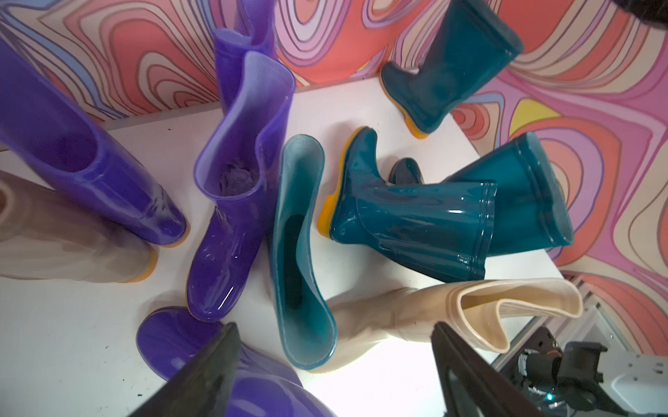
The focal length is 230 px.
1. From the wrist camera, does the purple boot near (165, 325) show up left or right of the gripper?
Left.
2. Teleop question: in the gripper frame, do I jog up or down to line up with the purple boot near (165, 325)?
Down.
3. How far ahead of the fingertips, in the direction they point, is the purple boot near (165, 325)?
6.1 inches.
